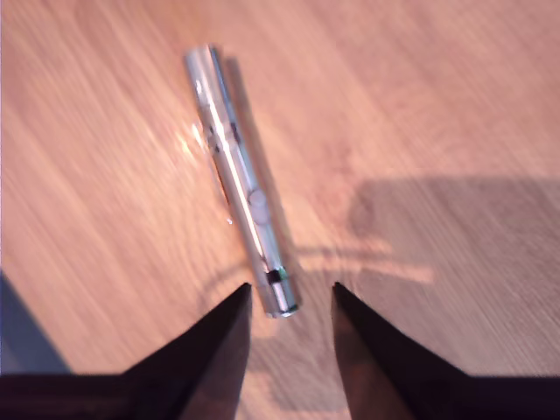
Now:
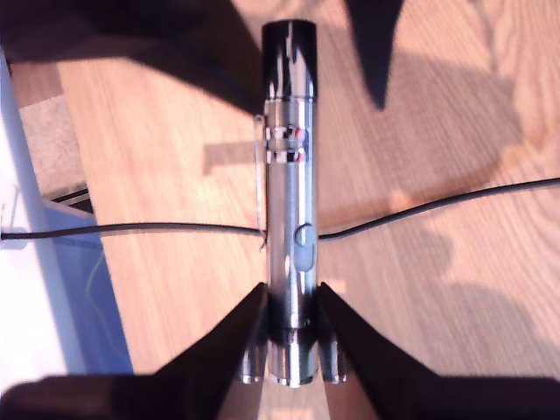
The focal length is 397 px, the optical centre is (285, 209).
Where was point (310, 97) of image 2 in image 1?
moved
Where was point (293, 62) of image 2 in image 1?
moved
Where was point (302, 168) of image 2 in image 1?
moved
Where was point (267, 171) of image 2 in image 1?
moved
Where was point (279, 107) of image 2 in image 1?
moved
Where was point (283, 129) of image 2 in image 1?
moved
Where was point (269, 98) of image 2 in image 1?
moved
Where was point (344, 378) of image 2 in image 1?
on the gripper
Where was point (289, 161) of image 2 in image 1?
moved
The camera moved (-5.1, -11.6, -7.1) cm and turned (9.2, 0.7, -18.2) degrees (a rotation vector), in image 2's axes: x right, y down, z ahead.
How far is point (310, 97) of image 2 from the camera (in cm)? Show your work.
Same point in image 1: it moved, so can't triangulate
Estimated depth ≈ 11.2 cm
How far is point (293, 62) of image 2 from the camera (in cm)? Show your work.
Same point in image 1: it moved, so can't triangulate
Estimated depth ≈ 10.9 cm
